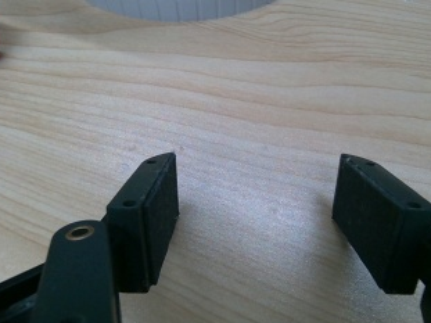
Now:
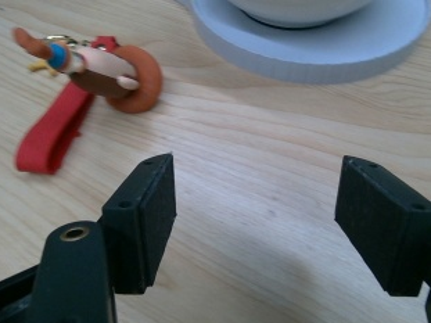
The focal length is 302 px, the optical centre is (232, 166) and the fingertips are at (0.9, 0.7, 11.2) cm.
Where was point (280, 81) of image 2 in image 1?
[151, 20]
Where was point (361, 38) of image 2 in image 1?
out of view
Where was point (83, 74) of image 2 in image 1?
out of view
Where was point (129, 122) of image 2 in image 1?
out of view
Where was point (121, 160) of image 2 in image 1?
out of view
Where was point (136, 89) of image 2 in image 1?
out of view
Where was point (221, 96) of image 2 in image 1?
[79, 43]
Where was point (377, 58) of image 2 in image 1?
out of view
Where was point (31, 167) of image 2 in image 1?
out of view
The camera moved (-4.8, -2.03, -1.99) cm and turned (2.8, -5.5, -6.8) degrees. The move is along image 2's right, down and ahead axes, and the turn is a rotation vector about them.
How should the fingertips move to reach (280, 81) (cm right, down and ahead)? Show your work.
In image 1: (151, 20)
Lens distortion: small
Corrected for the turn = (151, 20) rotated by (-2.8, 5.5, 6.8) degrees = (199, 34)
Shift in x = 199 − 280 = -81 px
Pixels from centre = 199 − 232 = -33 px
Depth = (focal length × move right − pixels from centre × move ahead) / shift = (302 × (-4.8) − (-33) × (-1.99)) / (-81) = (-1449.6 − 65.67) / (-81) = -1515.27 / (-81) = 18.7 cm
Right of the camera = (x − centre x) × depth / focal length = (280 − 232) × 18.7 / 302 = 3.0 cm
Down from the camera = (y − centre y) × depth / focal length = (81 − 166) × 18.7 / 302 = -5.3 cm
Offset = (right, down, depth) − fingertips = (3.0, -5.3, 18.7) − (0.9, 0.7, 11.2) = (2.1, -6.0, 7.5) cm
Would closing now pinch that exact spot? no
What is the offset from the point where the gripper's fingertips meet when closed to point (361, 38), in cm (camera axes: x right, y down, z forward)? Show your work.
In image 1: out of view, so can't triangulate
Depth by eye ≈ 18.7 cm
Right of the camera = (x − centre x) × depth / focal length = (361 − 232) × 18.7 / 302 = 8.0 cm
Down from the camera = (y − centre y) × depth / focal length = (38 − 166) × 18.7 / 302 = -7.9 cm
Offset = (right, down, depth) − fingertips = (8.0, -7.9, 18.7) − (0.9, 0.7, 11.2) = (7.1, -8.6, 7.5) cm
Would closing now pinch that exact spot? no
